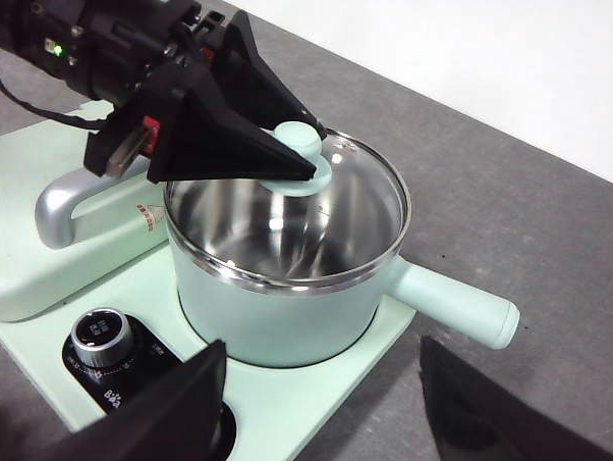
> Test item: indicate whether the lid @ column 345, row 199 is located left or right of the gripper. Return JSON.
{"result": "right"}
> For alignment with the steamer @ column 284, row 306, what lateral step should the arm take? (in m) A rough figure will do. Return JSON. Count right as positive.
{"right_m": -0.02}
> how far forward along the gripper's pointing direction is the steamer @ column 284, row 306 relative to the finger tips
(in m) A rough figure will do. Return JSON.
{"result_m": 0.12}
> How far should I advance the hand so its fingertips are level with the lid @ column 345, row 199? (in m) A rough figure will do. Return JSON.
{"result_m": 0.21}
